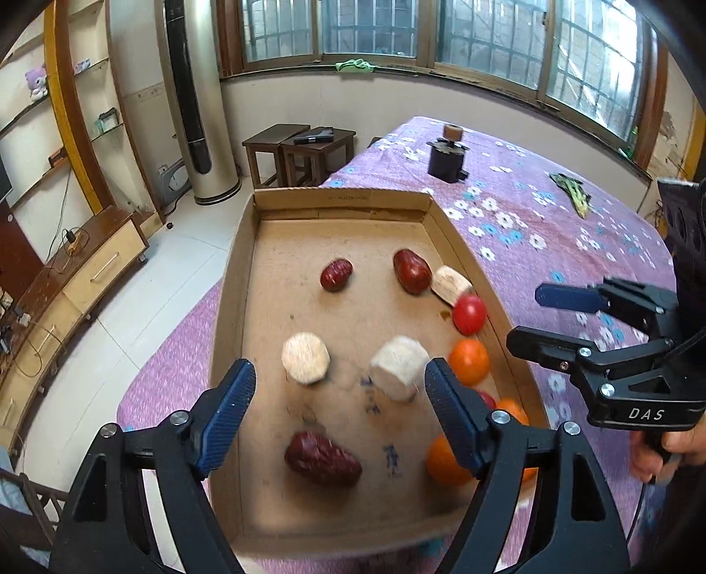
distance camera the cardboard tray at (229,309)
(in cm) 18.3 cm.
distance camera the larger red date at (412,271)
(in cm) 22.2 cm.
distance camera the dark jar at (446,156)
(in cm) 36.3 cm.
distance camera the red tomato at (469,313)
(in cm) 19.8 cm.
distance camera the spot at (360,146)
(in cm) 143.7 cm.
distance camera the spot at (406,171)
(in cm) 38.7 cm.
